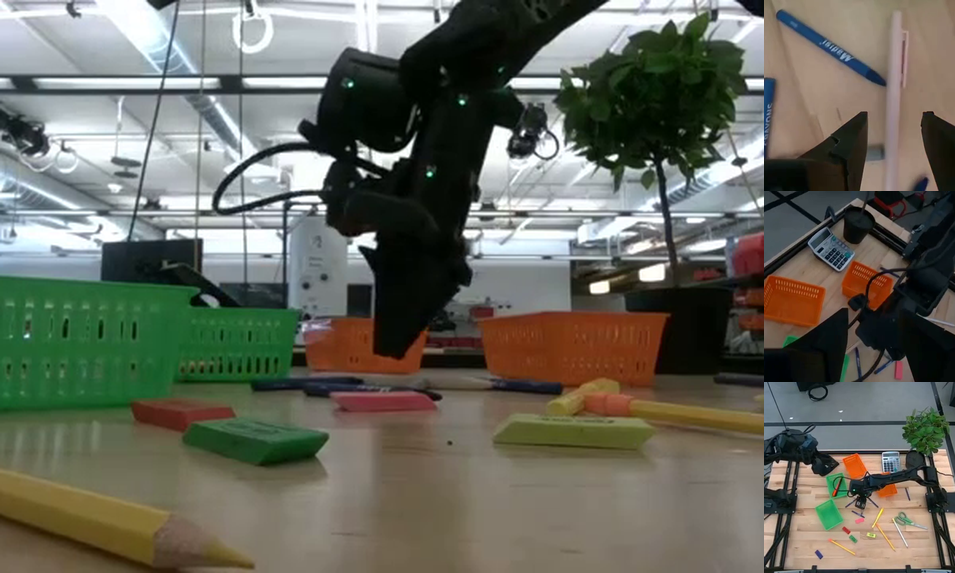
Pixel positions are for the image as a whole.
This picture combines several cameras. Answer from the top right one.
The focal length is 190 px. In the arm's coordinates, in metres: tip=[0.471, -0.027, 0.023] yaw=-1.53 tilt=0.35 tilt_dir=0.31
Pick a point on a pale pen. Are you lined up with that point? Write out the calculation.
Pale pen: at (895, 91)
Spot straight below the gripper: (897, 112)
Gap right in the image ≈ -0.001 m
Gap up in the image ≈ 0.014 m
Image right, in the arm's axes = (cos(yaw), sin(yaw)) = (cos(-1.53), sin(-1.53)) = (0.041, -0.999)
Image up, in the arm's axes = (-sin(yaw), cos(yaw)) = (0.999, 0.041)
Move = gap right × image right + gap up × image up = -0.001 × (0.041, -0.999) + 0.014 × (0.999, 0.041) = (0.014, 0.002) m
Goal = tip + move = (0.471, -0.027) + (0.014, 0.002) = (0.485, -0.025) m
Distance to move = √(0.014² + 0.002²) = 0.014 m
Lined up (within 0.02 m)? 0.014 < 0.02, so yes
